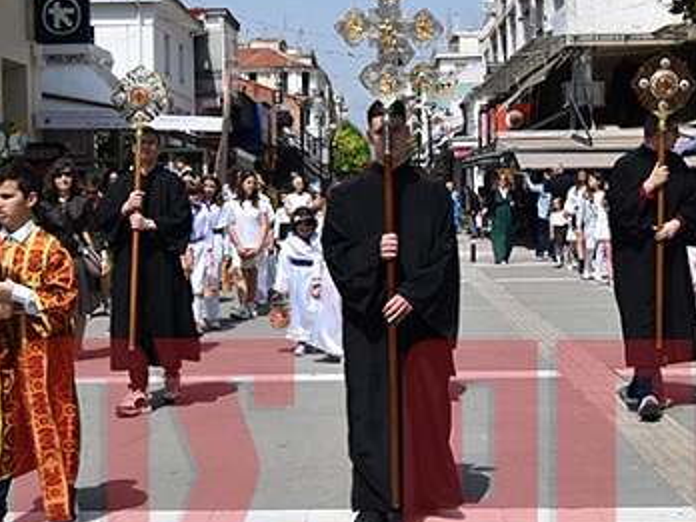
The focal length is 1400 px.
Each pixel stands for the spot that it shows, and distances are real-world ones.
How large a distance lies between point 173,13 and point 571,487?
40.1 meters

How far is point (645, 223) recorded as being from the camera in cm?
894

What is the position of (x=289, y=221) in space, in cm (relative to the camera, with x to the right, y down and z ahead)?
(-64, -43, 1503)

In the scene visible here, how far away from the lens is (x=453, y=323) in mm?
6259

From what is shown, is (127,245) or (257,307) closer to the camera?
(127,245)

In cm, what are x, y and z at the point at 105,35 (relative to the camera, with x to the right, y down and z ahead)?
(-743, -691, 4255)

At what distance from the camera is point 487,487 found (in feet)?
23.3

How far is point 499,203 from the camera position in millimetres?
27598

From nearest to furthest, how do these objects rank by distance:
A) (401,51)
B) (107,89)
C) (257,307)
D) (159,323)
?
(159,323) → (401,51) → (257,307) → (107,89)

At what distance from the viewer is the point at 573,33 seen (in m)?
38.1

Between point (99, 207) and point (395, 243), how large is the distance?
3818 mm

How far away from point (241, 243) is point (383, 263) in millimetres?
10202

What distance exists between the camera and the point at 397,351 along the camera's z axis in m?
6.23

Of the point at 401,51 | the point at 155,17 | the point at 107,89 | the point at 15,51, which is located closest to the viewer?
the point at 401,51

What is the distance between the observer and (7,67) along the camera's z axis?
25.3 meters

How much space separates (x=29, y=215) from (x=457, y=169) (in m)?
63.0

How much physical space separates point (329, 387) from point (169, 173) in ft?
7.34

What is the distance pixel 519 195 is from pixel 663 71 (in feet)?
86.7

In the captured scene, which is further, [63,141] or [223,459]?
[63,141]

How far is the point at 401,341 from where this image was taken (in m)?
6.27

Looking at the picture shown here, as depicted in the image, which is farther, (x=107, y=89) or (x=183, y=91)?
(x=183, y=91)

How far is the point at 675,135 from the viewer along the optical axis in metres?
9.33

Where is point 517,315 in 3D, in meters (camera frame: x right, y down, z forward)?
(1.98, 0.63, 16.40)
